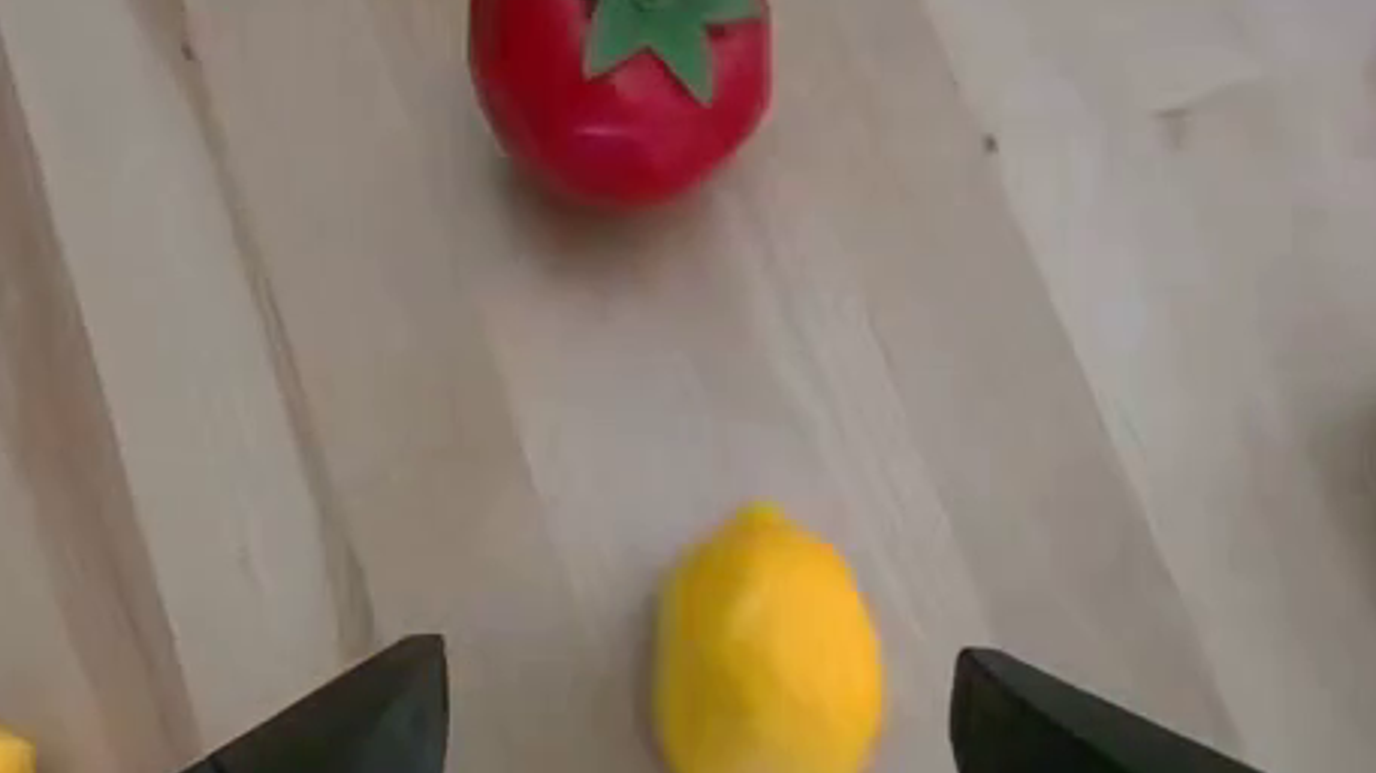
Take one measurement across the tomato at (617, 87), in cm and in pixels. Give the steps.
Real size ≈ 6.4 cm
Edge pixels: (475, 87), (770, 87)
Apparent size = 770 - 475 = 295 px
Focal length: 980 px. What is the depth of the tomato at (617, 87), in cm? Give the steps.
Distance from the camera = focal length * real size / apparent size = 980 * 6.4 / 295 = 21.3 cm
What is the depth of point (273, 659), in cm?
23.3
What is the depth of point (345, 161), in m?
0.252
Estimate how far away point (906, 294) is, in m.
0.249
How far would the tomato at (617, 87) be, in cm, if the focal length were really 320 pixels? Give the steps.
Distance from the camera = focal length * real size / apparent size = 320 * 6.4 / 295 = 6.9 cm
